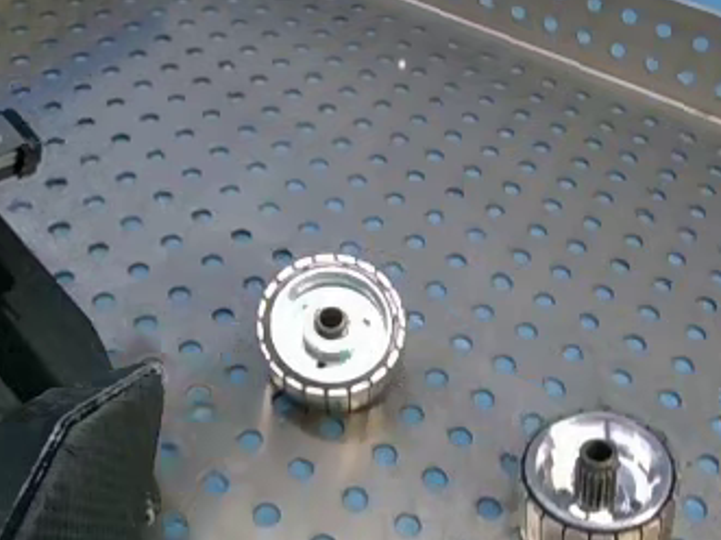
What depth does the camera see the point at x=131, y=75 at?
32.3 cm.

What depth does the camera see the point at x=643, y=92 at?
35.5 cm.

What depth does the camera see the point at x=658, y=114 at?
34.4 cm.

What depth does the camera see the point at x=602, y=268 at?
27.6 cm.

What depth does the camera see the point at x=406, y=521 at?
20.9 cm.

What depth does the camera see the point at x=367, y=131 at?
31.4 cm.

